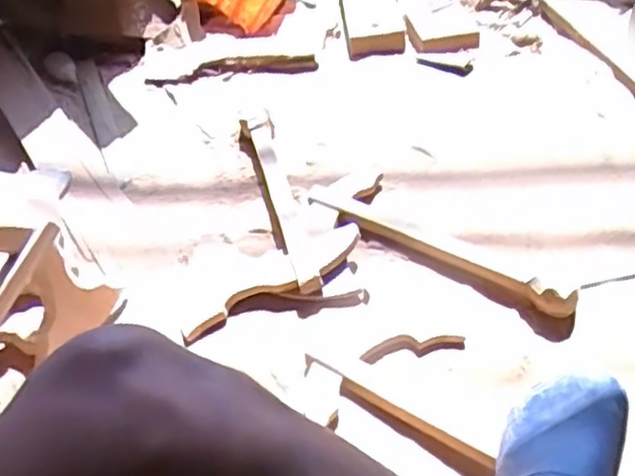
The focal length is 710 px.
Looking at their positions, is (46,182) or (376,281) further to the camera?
(46,182)

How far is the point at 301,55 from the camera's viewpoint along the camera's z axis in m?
1.22

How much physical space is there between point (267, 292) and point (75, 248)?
0.888ft

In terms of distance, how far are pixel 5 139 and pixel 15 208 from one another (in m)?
0.15

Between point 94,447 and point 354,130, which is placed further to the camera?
point 354,130

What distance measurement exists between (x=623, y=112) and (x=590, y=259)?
285 millimetres

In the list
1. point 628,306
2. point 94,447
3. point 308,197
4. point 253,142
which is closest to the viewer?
point 94,447

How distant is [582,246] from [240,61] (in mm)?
656

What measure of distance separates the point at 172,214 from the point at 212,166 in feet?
0.39

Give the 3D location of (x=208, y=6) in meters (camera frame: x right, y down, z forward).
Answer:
(-0.193, -0.409, 1.254)

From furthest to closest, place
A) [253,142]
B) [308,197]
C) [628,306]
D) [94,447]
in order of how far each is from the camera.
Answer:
[253,142]
[308,197]
[628,306]
[94,447]

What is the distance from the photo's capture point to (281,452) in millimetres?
377

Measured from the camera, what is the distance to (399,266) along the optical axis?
90.4 cm

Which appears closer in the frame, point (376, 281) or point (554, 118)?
point (376, 281)

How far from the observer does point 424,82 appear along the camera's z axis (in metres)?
1.14

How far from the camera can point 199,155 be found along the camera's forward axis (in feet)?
3.63

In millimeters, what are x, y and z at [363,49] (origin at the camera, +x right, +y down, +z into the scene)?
(81, -333, 1244)

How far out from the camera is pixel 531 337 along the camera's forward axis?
82.6 cm

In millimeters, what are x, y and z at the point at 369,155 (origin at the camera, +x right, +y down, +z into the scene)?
(76, -120, 1026)

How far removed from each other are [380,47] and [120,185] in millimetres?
509

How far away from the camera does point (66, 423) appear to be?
12.77 inches

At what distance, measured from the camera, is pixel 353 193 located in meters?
0.98

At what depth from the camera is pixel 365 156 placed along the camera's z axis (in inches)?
40.21
